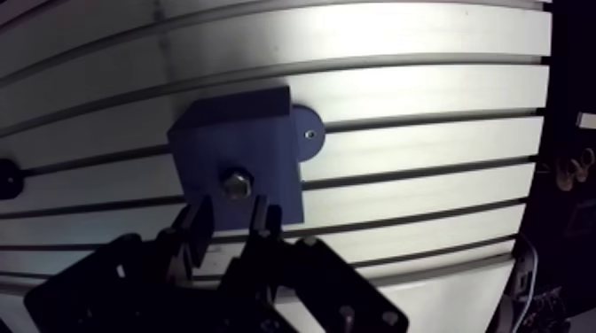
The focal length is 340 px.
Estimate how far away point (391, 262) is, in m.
0.337
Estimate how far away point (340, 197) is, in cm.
29.5
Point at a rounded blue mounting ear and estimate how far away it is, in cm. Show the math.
Location: (307, 120)
Endpoints: (305, 106), (313, 156)
Apparent size = sqrt((313 - 305)^2 + (156 - 106)^2) = 51 px
Actual size: about 3.9 cm
Distance from the camera = focal length * actual size / apparent size = 340 * 3.9 / 51 = 26.0 cm
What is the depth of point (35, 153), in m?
0.267
